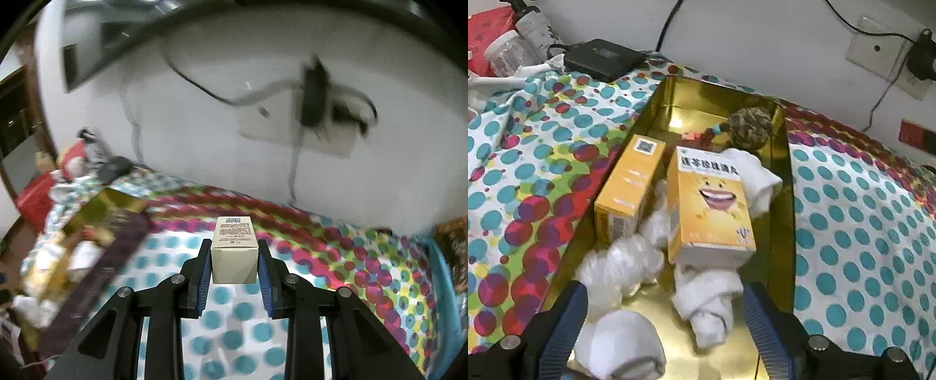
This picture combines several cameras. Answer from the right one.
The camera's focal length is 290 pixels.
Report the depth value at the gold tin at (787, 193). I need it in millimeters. 253 millimeters.
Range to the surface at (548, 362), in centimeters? 6 centimeters.
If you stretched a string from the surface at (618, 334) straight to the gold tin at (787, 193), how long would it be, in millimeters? 185 millimeters.
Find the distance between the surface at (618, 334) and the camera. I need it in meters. 0.13 meters.
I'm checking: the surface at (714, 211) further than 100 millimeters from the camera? Yes.
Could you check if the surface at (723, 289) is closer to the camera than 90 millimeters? No.
